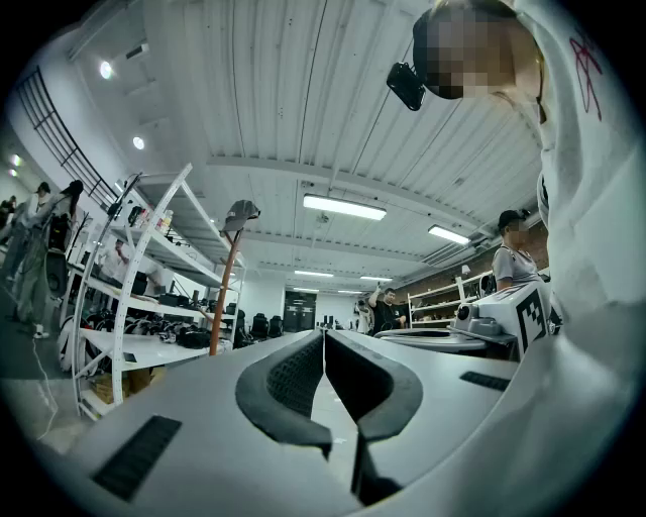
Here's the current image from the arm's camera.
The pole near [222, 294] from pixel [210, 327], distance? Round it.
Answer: 227 cm
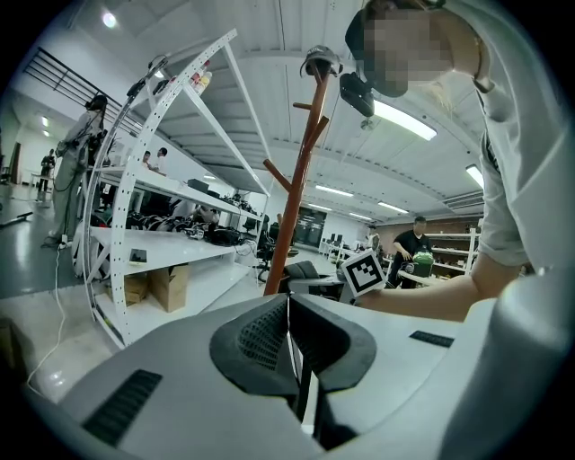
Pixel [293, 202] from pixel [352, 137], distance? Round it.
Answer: 272 cm
